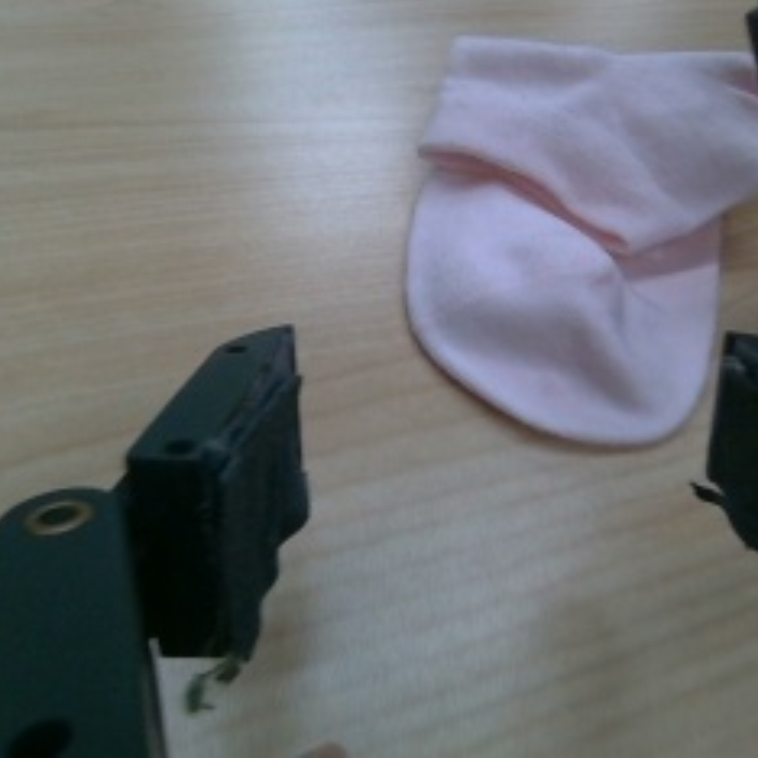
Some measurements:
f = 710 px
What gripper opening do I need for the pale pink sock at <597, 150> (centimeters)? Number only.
7.6
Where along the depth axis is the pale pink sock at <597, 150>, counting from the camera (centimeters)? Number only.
16.8
